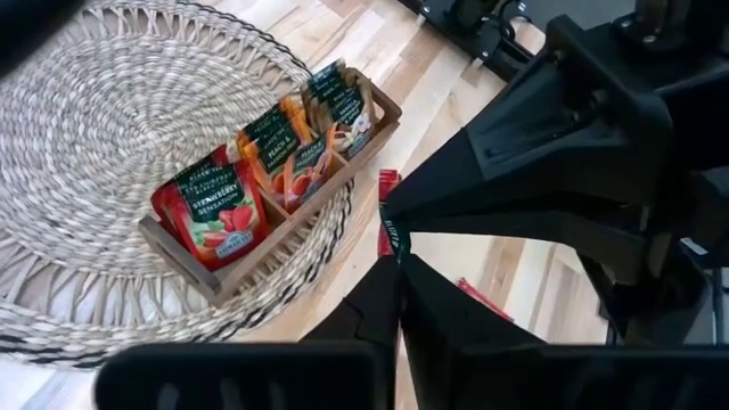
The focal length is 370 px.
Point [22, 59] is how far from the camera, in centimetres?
About 31.9 cm.
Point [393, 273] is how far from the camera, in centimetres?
About 9.0 cm.
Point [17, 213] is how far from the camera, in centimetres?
About 27.6 cm.
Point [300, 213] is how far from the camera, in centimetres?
About 30.4 cm.
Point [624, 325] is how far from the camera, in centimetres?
About 14.8 cm.
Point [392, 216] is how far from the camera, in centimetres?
About 12.6 cm.
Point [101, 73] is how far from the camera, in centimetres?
Close to 34.0 cm.
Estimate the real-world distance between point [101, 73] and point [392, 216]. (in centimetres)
That's roughly 35.7 cm.
